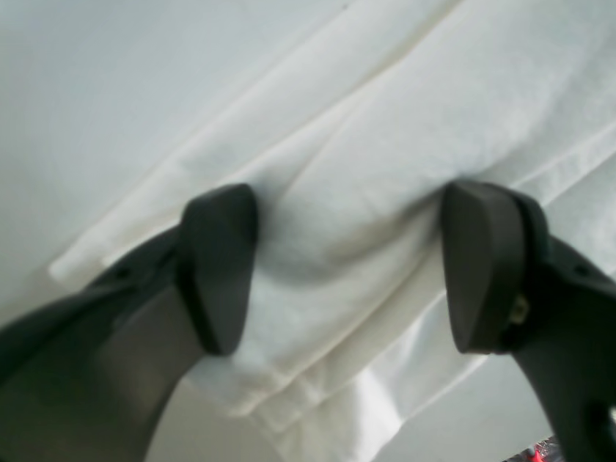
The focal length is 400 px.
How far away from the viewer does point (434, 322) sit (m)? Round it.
From the lens, point (434, 322) is about 0.12 metres away.

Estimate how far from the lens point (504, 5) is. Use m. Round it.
Measured from the camera, point (504, 5) is 0.10 metres away.

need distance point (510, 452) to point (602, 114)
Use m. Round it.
The distance of point (510, 452) from point (602, 114) is about 0.14 metres.

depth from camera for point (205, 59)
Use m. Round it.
From the lens, point (205, 59) is about 0.11 metres away.

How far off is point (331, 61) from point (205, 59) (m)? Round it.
The distance of point (205, 59) from point (331, 61) is about 0.03 metres.

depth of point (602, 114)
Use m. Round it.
From the viewpoint of this photo, point (602, 114) is 0.09 metres away.

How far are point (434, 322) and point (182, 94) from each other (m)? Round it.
From point (434, 322) to point (182, 94) it is 0.10 metres.

